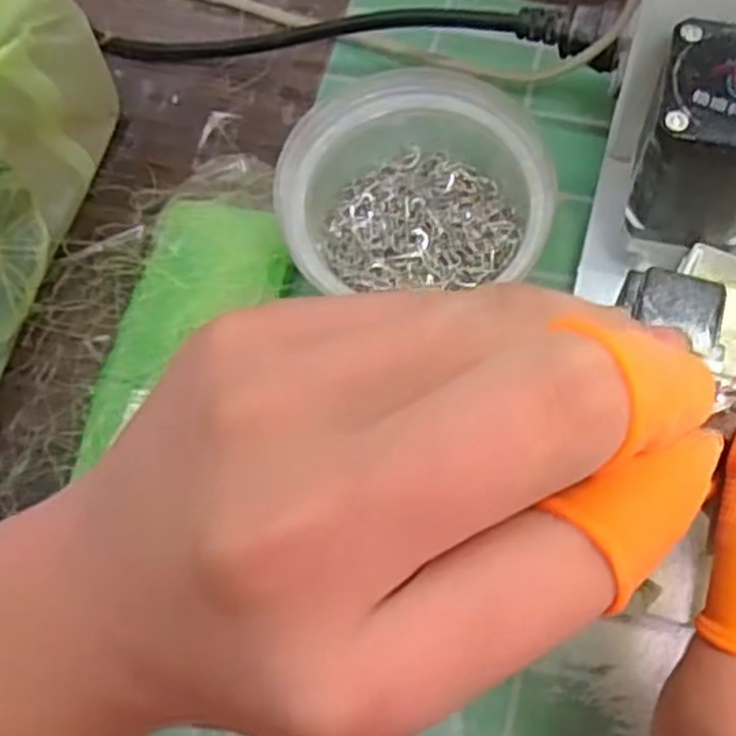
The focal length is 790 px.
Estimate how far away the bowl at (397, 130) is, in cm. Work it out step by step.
Edges: (273, 179), (557, 181)
Real size ~ 11.1 cm
Apparent size = sqrt((557 - 273)**2 + (181 - 179)**2) = 284 px
Depth = focal length * real size / apparent size = 790 * 11.1 / 284 = 30.9 cm
